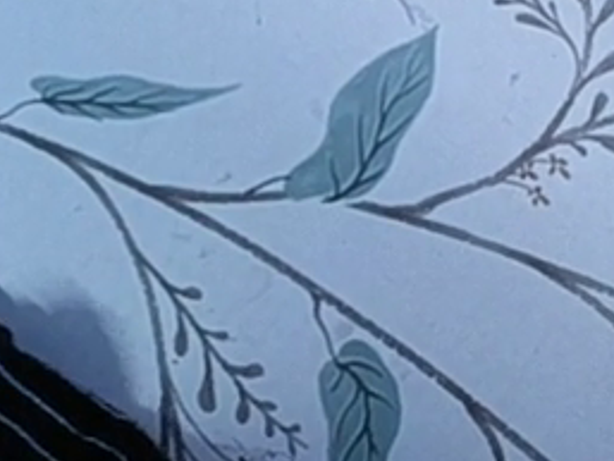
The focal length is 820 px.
**Question:** Work out how far the point at column 335, row 22 is from the camera's viewpoint. (Unit: centimetres)
**Answer:** 10.9

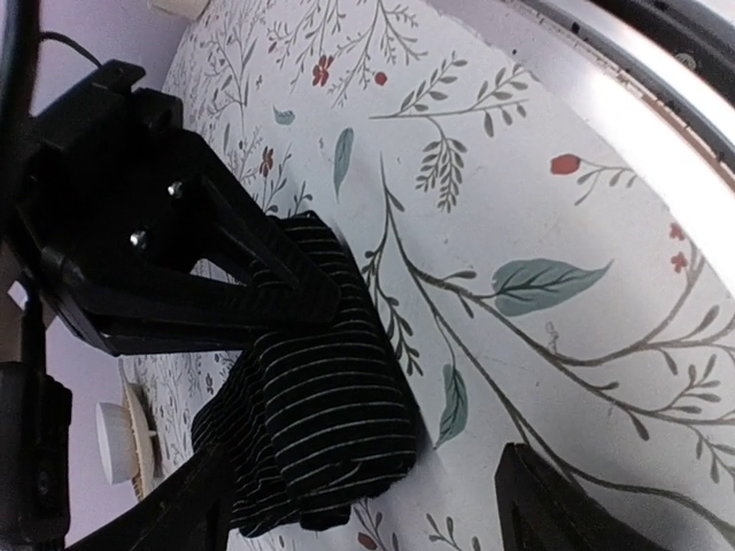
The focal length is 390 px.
**Question:** Work out how far the point at column 412, row 40 is from the camera's viewpoint. (Unit: centimetres)
**Answer:** 13.3

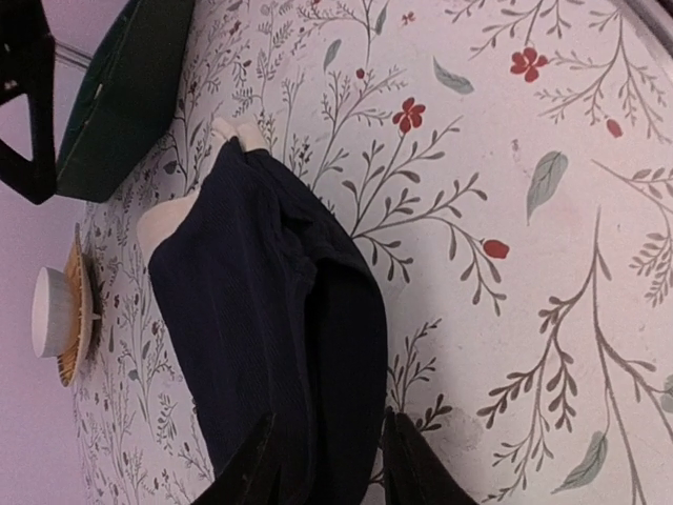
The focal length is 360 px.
**Question:** Work out how far the point at column 187, row 47 is from the camera's viewpoint. (Unit: centimetres)
**Answer:** 37.5

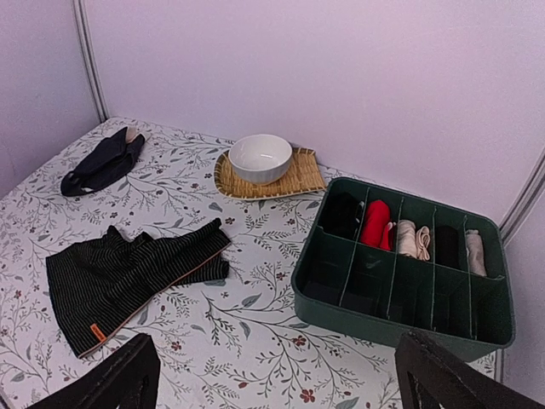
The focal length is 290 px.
**Question:** Work out how far the point at column 157, row 211 is from the camera's viewpoint. (Unit: centimetres)
**Answer:** 51.9

